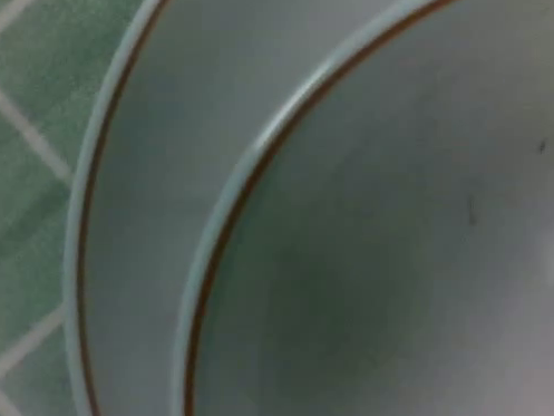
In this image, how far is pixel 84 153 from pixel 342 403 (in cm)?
6.3

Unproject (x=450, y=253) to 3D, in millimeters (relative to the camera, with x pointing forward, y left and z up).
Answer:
(176, -30, -8)

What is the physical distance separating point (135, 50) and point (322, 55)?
3.2 cm

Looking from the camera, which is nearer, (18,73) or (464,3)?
(464,3)

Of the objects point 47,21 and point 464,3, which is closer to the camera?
point 464,3

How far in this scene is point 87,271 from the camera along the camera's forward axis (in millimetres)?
175

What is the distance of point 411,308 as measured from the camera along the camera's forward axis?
0.177 meters

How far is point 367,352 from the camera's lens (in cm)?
17.8

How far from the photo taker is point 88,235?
0.174m

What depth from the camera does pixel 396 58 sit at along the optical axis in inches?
6.66

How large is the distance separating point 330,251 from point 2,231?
64 mm

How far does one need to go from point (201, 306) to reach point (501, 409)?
55mm

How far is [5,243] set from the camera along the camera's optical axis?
19.2 cm

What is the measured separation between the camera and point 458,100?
0.172 meters

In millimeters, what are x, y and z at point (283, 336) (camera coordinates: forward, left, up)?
(178, -1, -23)

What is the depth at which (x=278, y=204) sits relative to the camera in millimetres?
176

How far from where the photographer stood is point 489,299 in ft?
0.578

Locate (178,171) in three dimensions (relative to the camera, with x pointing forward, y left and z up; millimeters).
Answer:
(175, 17, 6)

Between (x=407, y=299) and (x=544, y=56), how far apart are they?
0.047m
